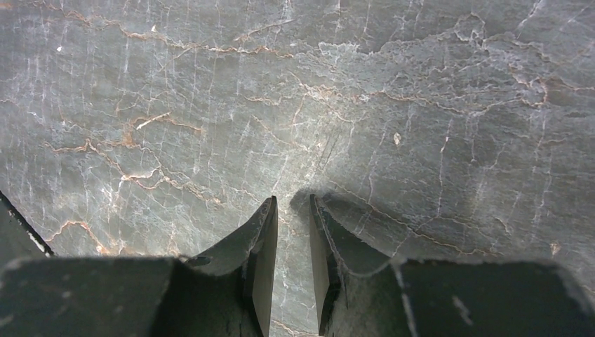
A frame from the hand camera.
Say whether the point at (201, 180) is located less than 10 cm from the camera that shot this. no
Measure the straight-line distance from the point at (341, 214) to the point at (201, 180). (Unit: cm) Estimated: 9.0 cm.
In this photo, does the point at (426, 202) lie less than 20 cm from the point the shot was taken from? yes
So is the point at (139, 245) further from the camera than 10 cm, would you say? yes
Who's closer to the camera, the point at (341, 214) or the point at (58, 117)? The point at (341, 214) sits closer.
The point at (297, 321) is less than 31 cm from camera, true? yes
What is the direct line distance between the point at (426, 202) and the point at (58, 117), in cm? roughly 28.3 cm
What is the depth value of the point at (74, 227), in cm? The point at (74, 227) sits about 24.7 cm away.
